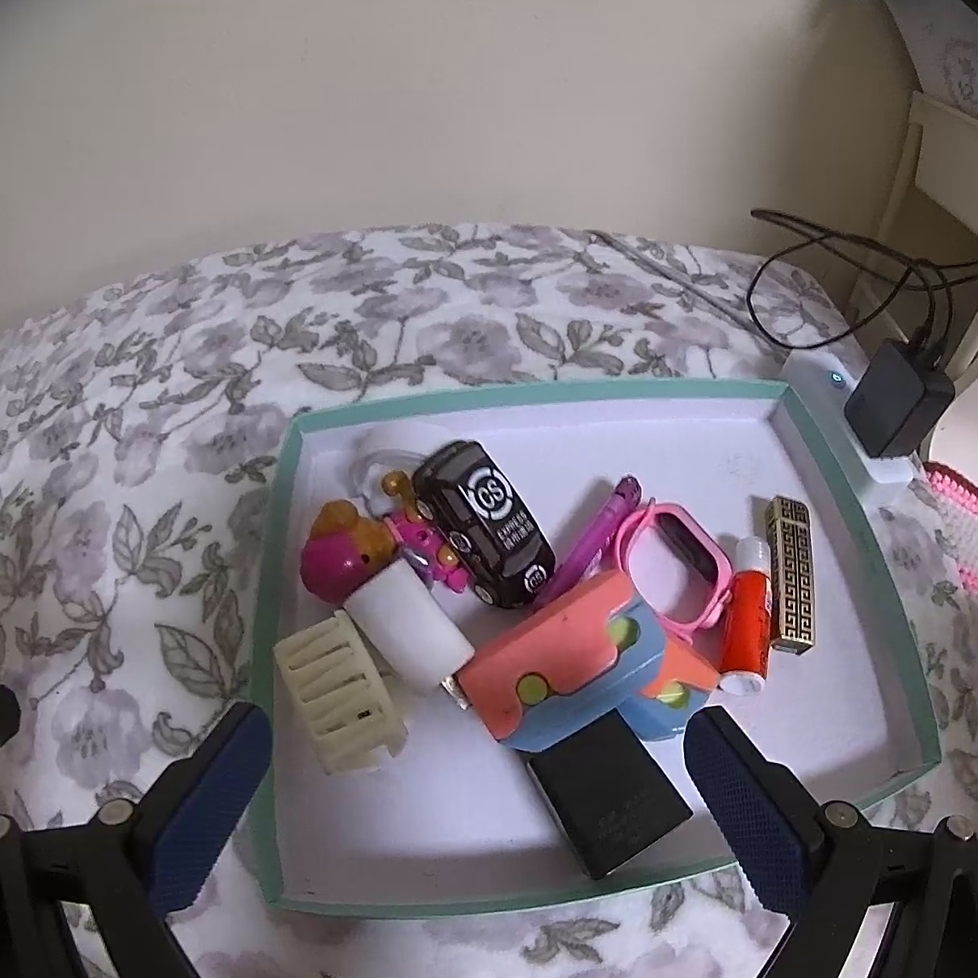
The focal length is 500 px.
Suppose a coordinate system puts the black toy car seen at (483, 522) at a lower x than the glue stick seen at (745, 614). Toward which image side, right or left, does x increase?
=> right
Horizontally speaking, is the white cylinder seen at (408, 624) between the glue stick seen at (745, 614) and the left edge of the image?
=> yes
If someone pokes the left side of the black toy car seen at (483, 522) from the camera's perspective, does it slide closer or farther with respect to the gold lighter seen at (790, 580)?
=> closer
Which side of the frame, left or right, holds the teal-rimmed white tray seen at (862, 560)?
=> right
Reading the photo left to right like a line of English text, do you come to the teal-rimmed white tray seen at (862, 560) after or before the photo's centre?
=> after
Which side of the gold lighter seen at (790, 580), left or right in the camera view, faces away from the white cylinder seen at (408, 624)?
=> right
